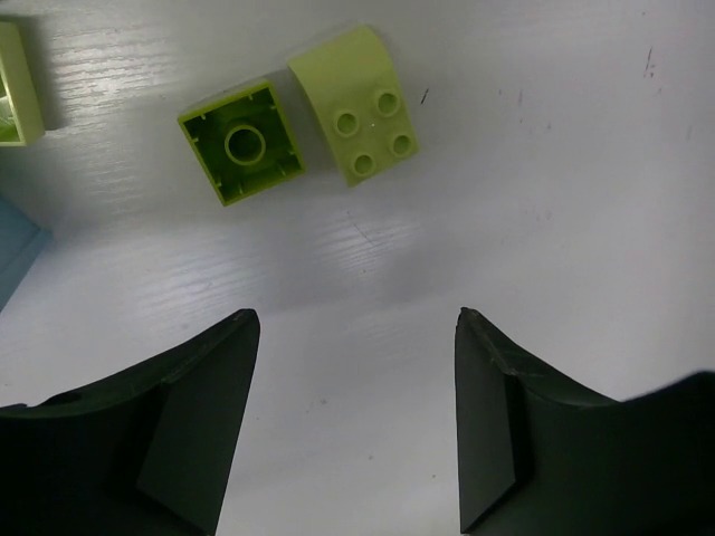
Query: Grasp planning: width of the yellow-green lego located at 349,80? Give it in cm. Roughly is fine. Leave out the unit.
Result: 3
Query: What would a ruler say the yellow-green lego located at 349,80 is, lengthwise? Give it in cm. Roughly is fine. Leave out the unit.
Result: 5
